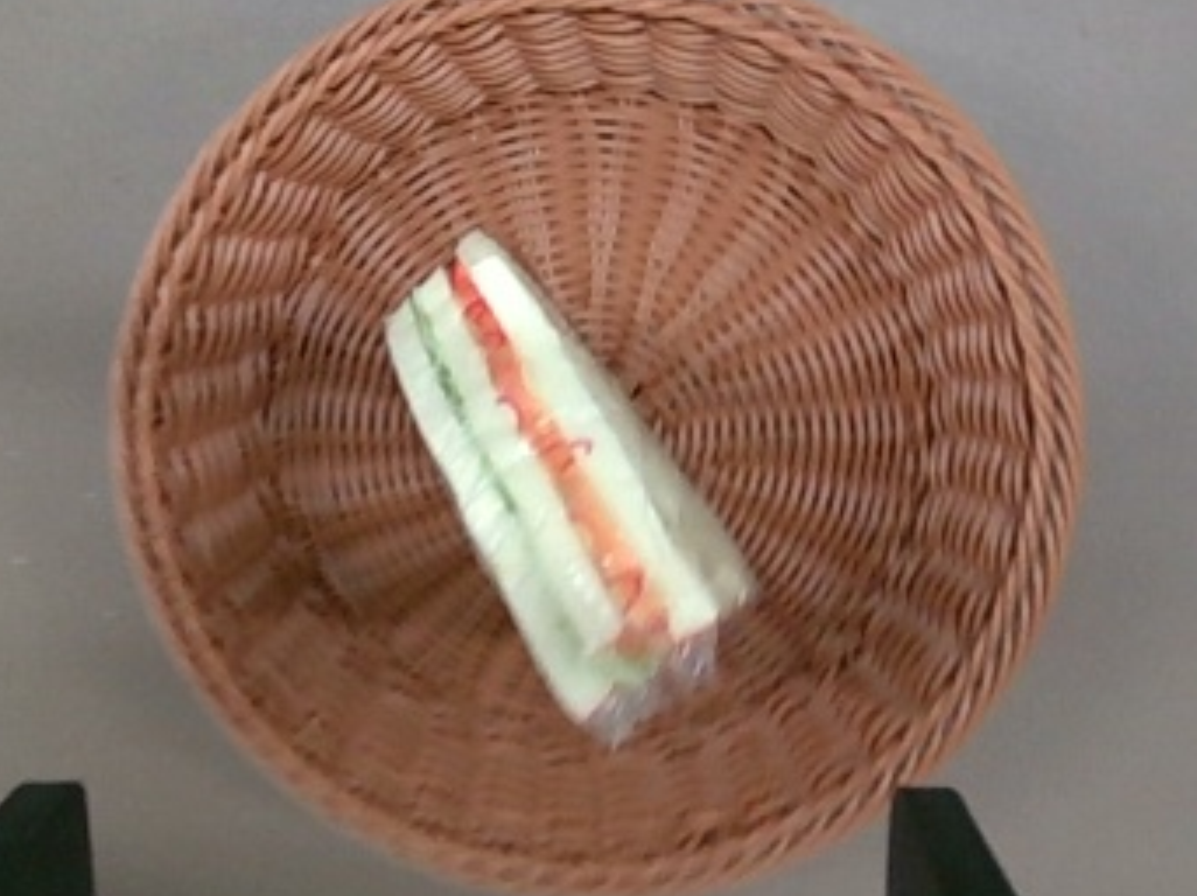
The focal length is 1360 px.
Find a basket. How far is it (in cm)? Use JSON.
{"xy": [768, 222], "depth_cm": 44.1}
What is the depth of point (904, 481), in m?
0.452
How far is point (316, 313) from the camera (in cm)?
45.1
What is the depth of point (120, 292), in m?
0.459
